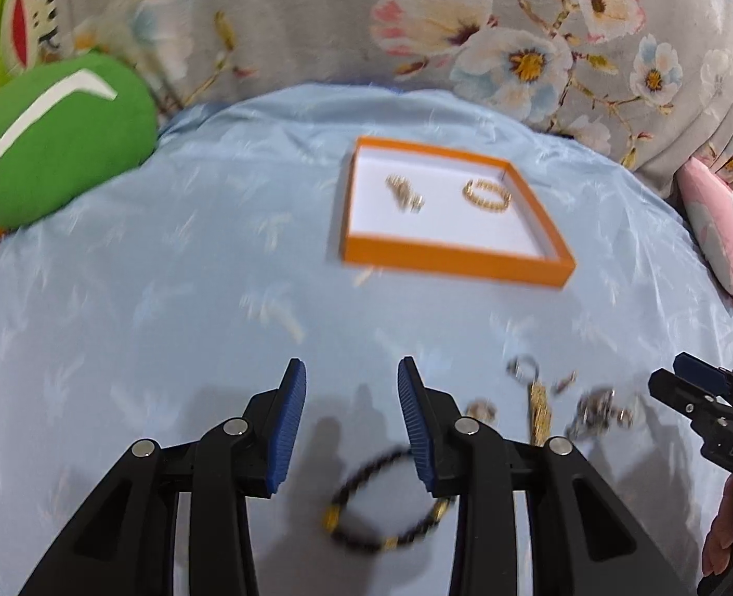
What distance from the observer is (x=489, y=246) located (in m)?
0.290

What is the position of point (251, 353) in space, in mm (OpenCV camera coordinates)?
(-70, 35, 186)

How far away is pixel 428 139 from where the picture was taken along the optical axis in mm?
397

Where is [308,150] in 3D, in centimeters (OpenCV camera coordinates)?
(-7.3, -18.8, 37.2)

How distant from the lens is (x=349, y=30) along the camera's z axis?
34.2 cm

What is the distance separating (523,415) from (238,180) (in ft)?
1.123

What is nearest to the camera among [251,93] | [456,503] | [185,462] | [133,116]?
[185,462]

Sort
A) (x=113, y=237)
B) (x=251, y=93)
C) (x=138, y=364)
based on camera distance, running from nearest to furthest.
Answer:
(x=138, y=364) → (x=113, y=237) → (x=251, y=93)

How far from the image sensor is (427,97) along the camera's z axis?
1.244ft

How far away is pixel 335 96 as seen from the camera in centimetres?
38.1

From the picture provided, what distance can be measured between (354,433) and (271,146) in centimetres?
35.1

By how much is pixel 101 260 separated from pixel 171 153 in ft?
0.601

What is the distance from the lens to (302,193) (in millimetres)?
311

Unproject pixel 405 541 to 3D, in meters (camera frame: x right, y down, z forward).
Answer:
(0.020, 0.118, 0.122)

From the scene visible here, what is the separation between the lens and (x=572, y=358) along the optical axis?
21.1 cm

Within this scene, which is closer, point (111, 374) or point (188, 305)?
point (111, 374)

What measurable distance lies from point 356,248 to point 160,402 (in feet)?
0.565

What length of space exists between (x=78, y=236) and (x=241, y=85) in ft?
1.102

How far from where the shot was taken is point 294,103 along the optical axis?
385 millimetres

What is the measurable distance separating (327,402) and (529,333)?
15.9cm

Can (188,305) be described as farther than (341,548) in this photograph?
Yes

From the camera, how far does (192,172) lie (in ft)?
1.021

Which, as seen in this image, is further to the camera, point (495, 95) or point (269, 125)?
point (495, 95)
